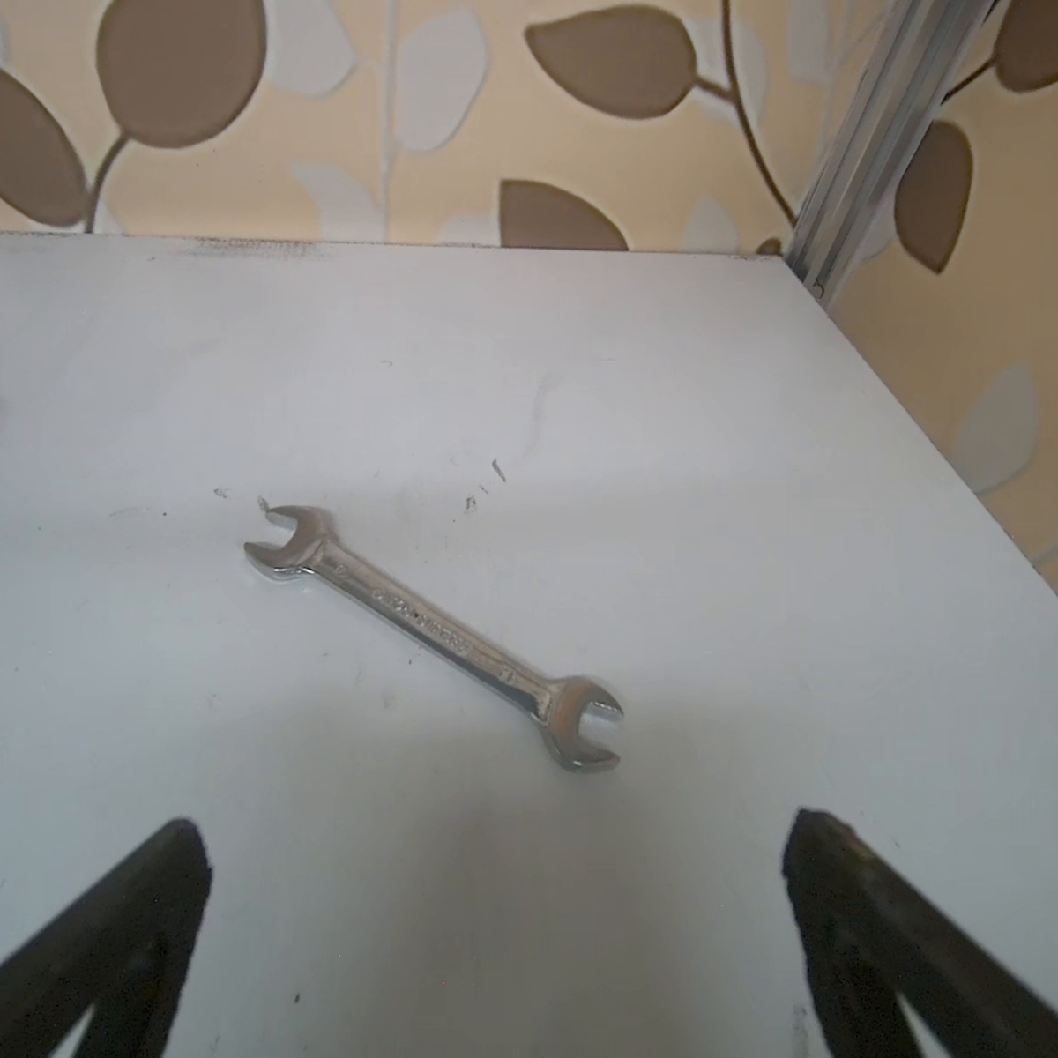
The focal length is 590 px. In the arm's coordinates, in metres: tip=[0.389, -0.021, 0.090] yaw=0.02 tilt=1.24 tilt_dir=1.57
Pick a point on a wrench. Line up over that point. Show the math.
Wrench: pixel (555, 699)
Where the gripper would land: (458, 964)
Error right in the image ≈ 0.028 m
Error up in the image ≈ 0.063 m
Image right, in the arm's axes = (cos(yaw), sin(yaw)) = (cos(0.02), sin(0.02)) = (1.000, 0.020)
Image up, in the arm's axes = (-sin(yaw), cos(yaw)) = (-0.020, 1.000)
Move = error right × image right + error up × image up = 0.028 × (1.000, 0.020) + 0.063 × (-0.020, 1.000) = (0.027, 0.064) m
Target = tip + move = (0.389, -0.021) + (0.027, 0.064) = (0.416, 0.043) m
Length of the move = √(0.027² + 0.064²) = 0.069 m
Lined up before moving (within 0.02 m)? 0.069 ≥ 0.02, so no
